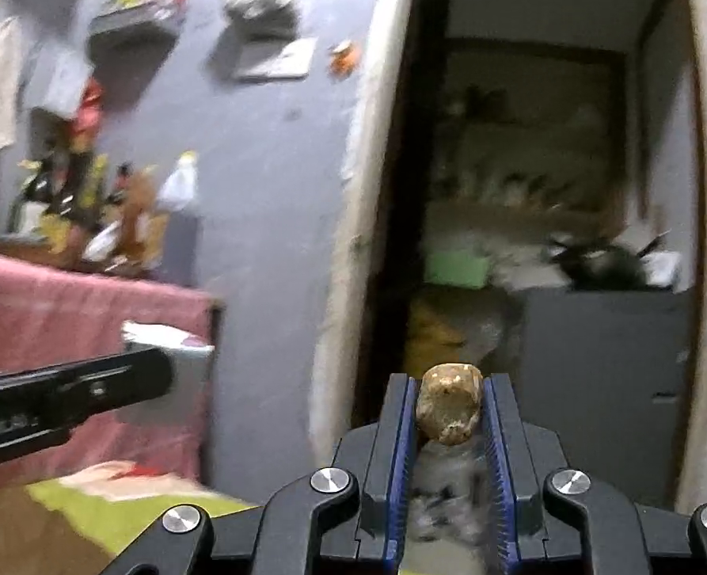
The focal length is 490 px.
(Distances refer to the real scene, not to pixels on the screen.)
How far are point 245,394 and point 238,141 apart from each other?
1.632ft

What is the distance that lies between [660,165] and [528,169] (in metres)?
0.640

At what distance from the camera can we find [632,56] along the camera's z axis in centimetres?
182.6

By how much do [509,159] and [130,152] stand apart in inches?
63.53

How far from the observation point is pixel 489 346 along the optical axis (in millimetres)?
1846

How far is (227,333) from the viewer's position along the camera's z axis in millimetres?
919

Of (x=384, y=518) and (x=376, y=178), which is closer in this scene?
(x=384, y=518)

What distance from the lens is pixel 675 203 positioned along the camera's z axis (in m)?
1.326

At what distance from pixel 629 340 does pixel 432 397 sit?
3.778ft

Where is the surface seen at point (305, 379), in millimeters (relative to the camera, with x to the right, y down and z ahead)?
(-91, 167, 878)

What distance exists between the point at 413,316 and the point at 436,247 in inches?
16.97

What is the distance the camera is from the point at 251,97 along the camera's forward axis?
948 millimetres

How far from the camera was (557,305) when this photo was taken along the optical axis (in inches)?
43.09

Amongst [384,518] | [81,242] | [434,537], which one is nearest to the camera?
[384,518]

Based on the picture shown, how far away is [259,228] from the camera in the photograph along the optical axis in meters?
0.918

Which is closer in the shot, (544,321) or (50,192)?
(50,192)

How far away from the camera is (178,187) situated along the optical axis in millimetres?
829

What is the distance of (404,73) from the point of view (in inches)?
39.65

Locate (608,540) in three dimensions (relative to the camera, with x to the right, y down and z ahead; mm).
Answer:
(35, 38, 57)

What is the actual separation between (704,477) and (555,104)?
183.4cm

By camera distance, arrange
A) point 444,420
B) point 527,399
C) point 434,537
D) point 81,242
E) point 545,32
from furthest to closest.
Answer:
point 545,32 → point 434,537 → point 527,399 → point 81,242 → point 444,420

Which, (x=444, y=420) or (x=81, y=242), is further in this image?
(x=81, y=242)

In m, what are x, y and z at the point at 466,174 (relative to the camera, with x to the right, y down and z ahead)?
(0.496, -0.502, 2.079)
